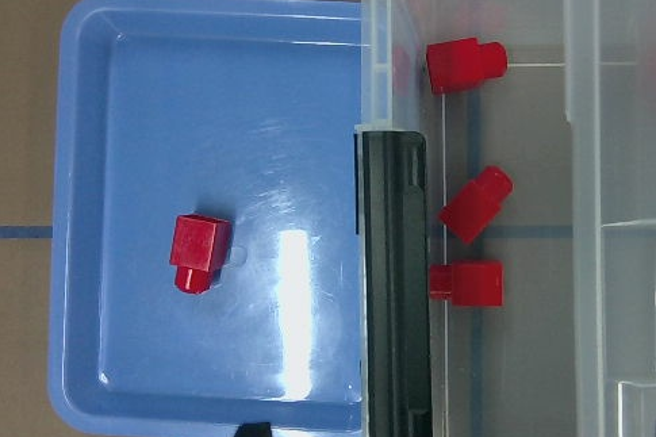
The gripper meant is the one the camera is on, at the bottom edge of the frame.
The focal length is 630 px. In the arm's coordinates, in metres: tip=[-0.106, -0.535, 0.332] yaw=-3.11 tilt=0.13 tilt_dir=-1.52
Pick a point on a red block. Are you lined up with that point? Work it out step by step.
Red block: at (202, 238)
Going straight down, the gripper lands at: (434, 292)
Offset right in the image ≈ -0.170 m
Offset up in the image ≈ 0.042 m
Image right, in the arm's axes = (cos(yaw), sin(yaw)) = (cos(-3.11), sin(-3.11)) = (-1.000, -0.032)
Image up, in the arm's axes = (-sin(yaw), cos(yaw)) = (0.032, -1.000)
Move = offset right × image right + offset up × image up = -0.170 × (-1.000, -0.032) + 0.042 × (0.032, -1.000) = (0.171, -0.037) m
Target = tip + move = (-0.106, -0.535) + (0.171, -0.037) = (0.065, -0.572) m
Length of the move = √(0.171² + (-0.037)²) = 0.175 m
Lined up (within 0.02 m)? 0.175 ≥ 0.02, so no
